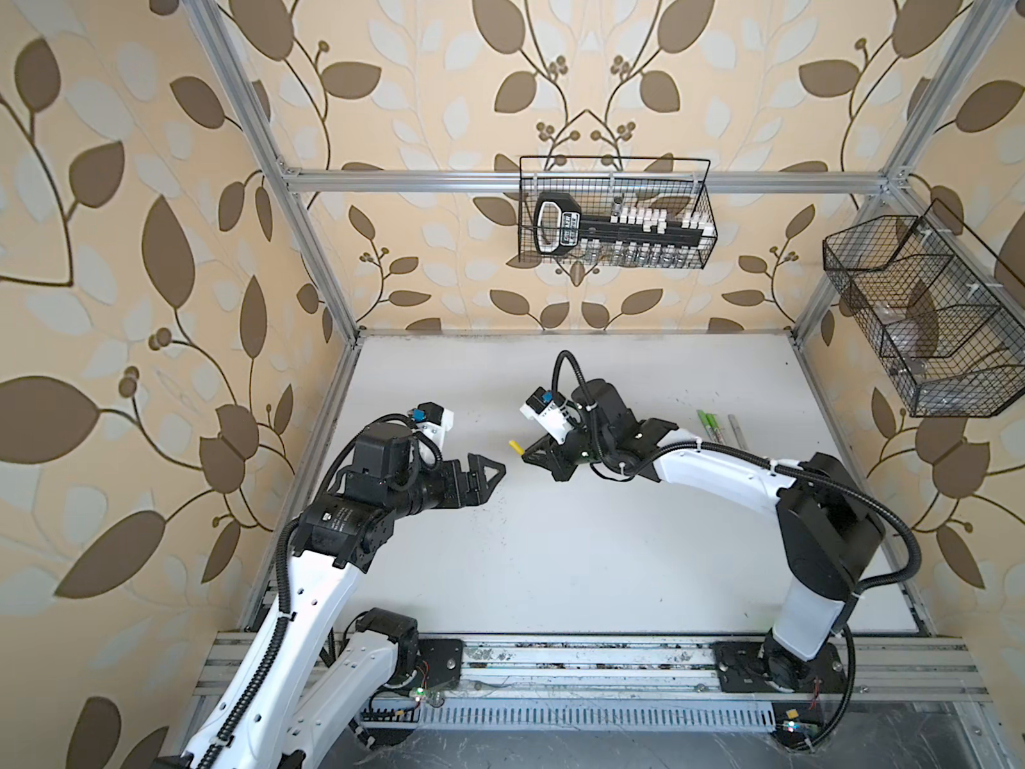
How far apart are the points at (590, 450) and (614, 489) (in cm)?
7.6
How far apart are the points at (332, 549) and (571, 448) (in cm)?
38.1
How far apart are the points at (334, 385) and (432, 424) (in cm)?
67.8
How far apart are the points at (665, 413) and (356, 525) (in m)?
0.760
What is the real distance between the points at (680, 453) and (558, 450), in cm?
21.6
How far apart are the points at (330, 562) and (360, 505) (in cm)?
6.3
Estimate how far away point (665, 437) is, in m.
0.638
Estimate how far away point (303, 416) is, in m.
1.037
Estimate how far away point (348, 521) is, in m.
0.493
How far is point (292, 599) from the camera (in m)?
0.450
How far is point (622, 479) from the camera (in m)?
0.735
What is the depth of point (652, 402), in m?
1.098
